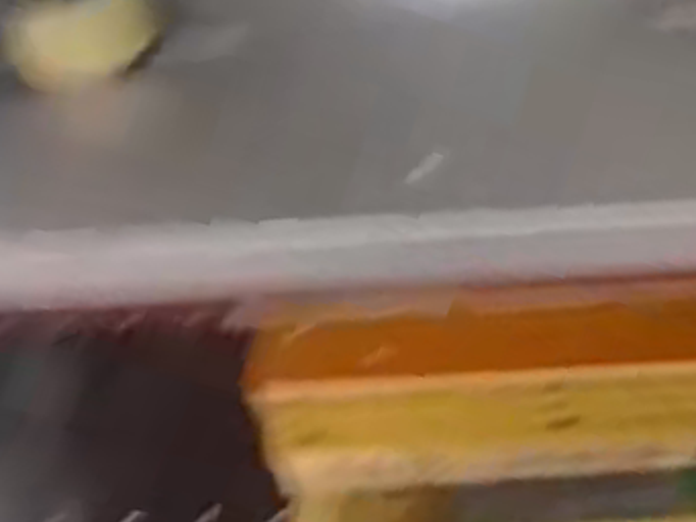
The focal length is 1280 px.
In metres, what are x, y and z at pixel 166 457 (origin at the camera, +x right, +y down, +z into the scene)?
(-0.106, 0.120, 0.809)

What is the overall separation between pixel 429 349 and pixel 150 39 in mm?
127

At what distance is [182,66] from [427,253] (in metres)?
0.104

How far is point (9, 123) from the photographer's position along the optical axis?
1.282 ft

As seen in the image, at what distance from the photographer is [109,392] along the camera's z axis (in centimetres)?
79.0

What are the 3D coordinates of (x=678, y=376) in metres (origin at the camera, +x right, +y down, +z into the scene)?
(0.109, 0.038, 0.412)

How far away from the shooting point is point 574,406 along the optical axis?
0.426m

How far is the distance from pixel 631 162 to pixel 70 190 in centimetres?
16.3

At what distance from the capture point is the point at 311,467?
1.483 feet

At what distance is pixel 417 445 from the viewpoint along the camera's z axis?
17.44 inches

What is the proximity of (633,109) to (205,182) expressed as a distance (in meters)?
0.129

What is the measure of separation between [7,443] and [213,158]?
1.480 ft

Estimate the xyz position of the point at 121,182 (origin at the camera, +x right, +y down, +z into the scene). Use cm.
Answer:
(-6.2, -2.2, 39.1)

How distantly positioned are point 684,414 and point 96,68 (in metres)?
0.212

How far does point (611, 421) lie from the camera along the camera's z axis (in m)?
0.426

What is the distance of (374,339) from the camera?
1.390 ft

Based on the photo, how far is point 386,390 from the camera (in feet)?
1.418

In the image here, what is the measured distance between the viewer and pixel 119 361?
78.8cm
